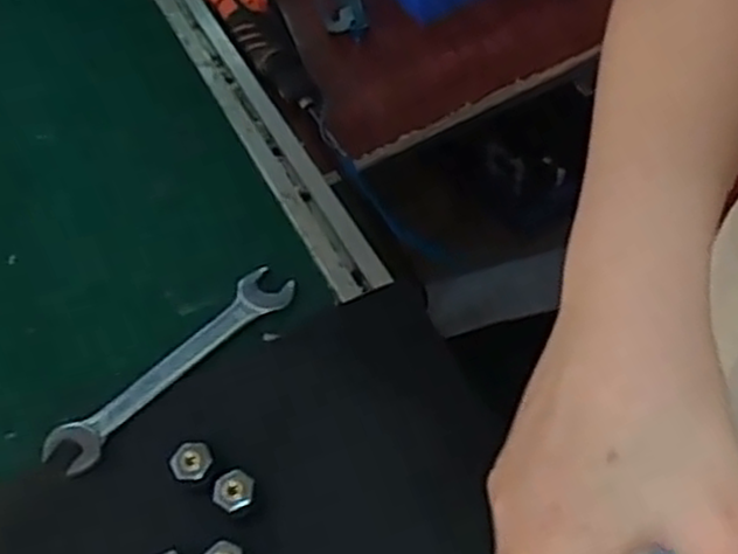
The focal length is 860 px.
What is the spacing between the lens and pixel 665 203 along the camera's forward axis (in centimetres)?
27.6

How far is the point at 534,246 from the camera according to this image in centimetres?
114.6

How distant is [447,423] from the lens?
541 millimetres

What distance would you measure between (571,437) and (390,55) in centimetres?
58.5

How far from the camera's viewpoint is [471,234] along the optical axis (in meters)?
1.123

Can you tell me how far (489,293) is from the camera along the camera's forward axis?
1131mm

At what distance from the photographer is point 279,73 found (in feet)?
2.487

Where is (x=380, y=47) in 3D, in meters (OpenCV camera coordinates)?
(0.011, -0.214, 0.788)

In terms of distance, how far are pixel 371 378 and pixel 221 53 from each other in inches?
15.54

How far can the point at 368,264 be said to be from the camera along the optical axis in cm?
61.5

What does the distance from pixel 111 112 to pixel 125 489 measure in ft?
1.229

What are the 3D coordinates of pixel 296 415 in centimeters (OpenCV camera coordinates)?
(-4.4, 8.3, 53.3)

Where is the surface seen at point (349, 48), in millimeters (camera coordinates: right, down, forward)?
(-18, -214, 791)

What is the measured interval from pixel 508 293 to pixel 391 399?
0.621 meters

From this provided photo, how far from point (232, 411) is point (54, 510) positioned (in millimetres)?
122

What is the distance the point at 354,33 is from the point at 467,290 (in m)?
0.444

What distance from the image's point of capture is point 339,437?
537mm

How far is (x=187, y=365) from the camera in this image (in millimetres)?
588
